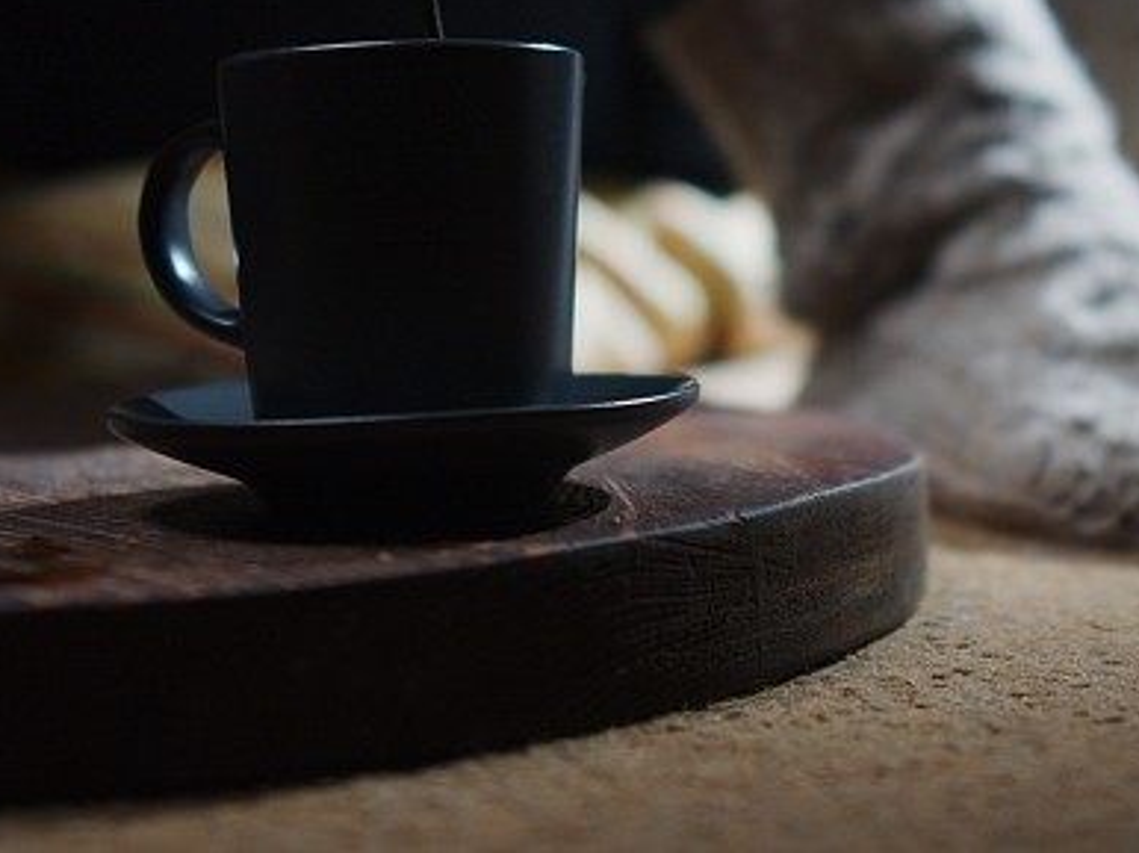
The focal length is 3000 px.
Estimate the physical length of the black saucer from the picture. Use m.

0.121 metres.

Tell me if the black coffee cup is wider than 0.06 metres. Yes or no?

Yes.

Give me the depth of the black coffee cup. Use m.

0.635 metres.

